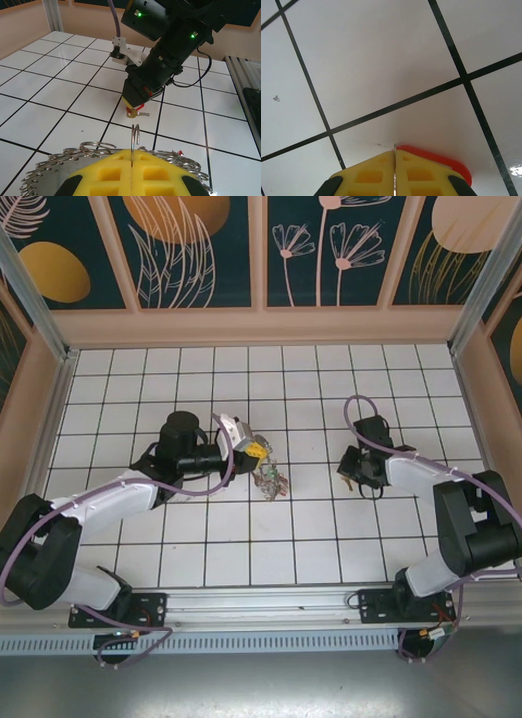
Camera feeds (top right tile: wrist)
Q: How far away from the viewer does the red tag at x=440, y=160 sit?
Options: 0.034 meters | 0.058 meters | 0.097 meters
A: 0.097 meters
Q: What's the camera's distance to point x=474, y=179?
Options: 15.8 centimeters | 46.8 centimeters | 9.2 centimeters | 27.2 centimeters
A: 9.2 centimeters
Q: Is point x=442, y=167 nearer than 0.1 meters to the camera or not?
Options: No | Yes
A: Yes
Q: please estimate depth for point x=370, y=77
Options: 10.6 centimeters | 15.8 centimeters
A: 10.6 centimeters
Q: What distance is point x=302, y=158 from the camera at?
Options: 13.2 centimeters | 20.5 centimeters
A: 13.2 centimeters
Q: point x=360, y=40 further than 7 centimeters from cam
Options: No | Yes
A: Yes
